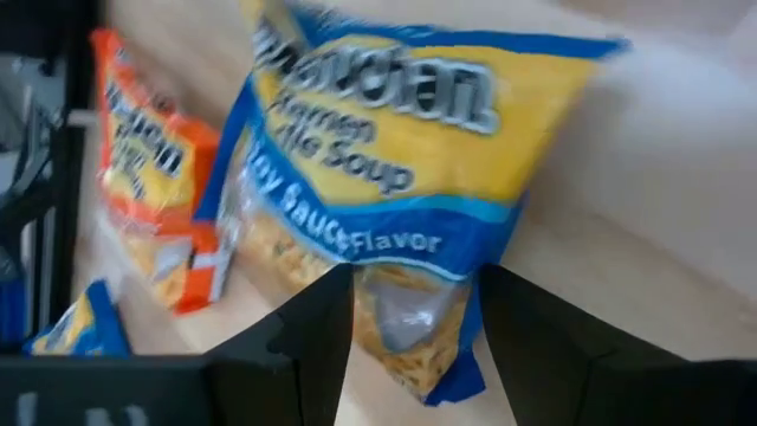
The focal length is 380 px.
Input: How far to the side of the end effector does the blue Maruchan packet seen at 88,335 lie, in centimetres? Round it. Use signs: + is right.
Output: -26
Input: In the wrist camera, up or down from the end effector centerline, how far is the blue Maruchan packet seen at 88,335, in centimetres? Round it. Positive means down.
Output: 15
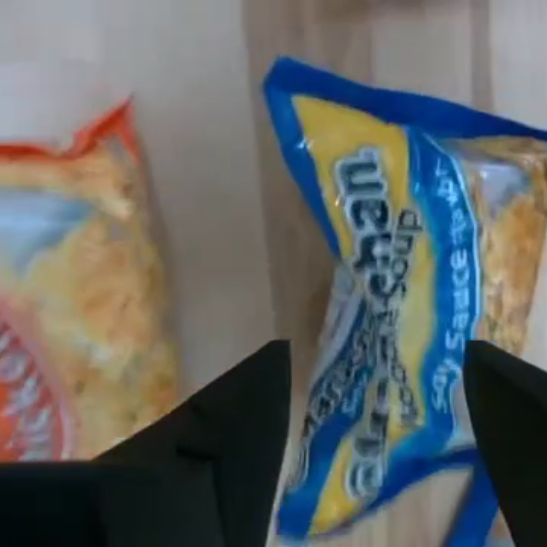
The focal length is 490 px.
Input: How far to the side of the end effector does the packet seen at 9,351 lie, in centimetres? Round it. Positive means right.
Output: -9
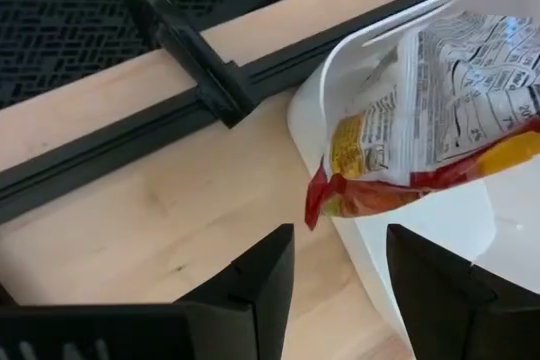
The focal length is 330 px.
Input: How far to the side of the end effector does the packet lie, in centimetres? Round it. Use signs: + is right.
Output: 4
